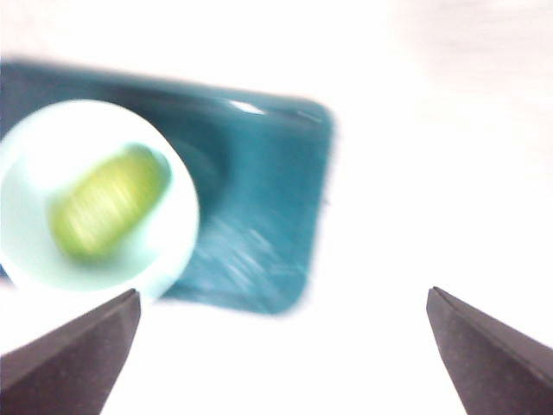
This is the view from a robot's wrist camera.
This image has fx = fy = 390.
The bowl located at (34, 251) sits 19.5 centimetres from the gripper's fingertips.
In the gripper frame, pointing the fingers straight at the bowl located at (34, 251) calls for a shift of 15.4 centimetres to the left and 4.1 centimetres down.
